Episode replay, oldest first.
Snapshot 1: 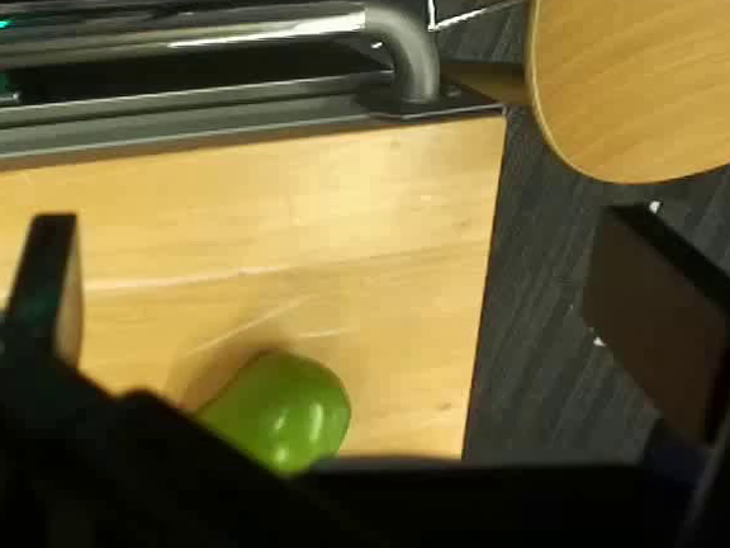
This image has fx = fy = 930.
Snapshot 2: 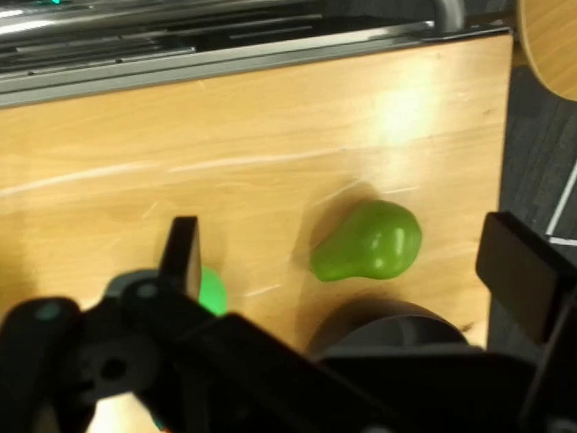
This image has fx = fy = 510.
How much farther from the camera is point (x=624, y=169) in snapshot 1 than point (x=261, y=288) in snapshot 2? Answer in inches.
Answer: 11.3
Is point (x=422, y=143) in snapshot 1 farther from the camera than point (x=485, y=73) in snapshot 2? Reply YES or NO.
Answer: YES
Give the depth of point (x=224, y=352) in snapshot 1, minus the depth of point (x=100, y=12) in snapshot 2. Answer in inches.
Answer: 5.5
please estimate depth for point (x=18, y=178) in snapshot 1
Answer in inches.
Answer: 16.3
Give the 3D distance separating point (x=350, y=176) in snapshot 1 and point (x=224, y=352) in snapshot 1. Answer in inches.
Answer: 4.6
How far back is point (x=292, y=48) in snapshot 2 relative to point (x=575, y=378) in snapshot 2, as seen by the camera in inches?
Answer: 12.9
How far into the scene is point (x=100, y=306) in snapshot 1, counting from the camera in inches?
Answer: 18.1
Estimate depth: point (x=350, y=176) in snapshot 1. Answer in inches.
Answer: 19.3
